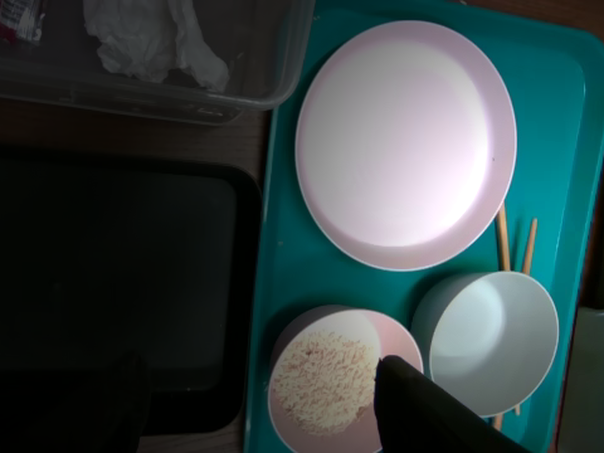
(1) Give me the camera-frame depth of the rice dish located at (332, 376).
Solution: 12.8 inches
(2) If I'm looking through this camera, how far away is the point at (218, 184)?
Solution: 11.7 inches
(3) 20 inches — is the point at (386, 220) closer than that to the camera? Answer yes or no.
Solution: yes
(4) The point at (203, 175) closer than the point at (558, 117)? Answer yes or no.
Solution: yes
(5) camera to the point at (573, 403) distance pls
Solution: 16.3 inches
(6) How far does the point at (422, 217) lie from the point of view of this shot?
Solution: 13.7 inches
